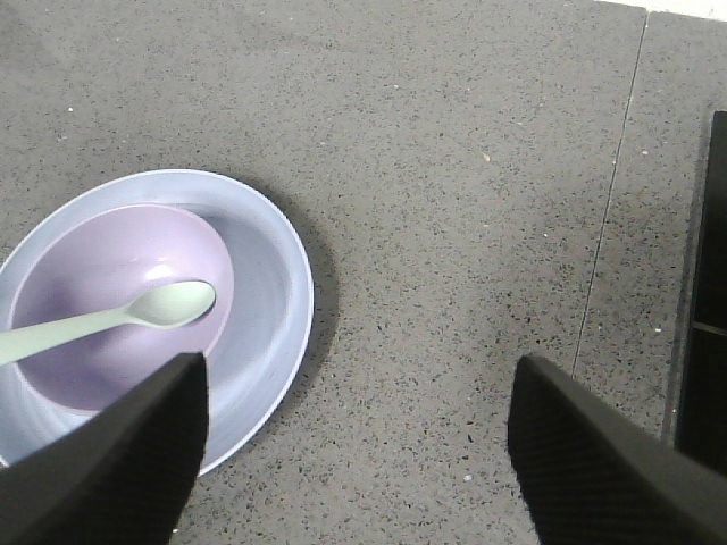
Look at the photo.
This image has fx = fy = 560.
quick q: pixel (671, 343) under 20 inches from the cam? Yes
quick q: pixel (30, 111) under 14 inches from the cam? No
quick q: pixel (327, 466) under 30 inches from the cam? Yes
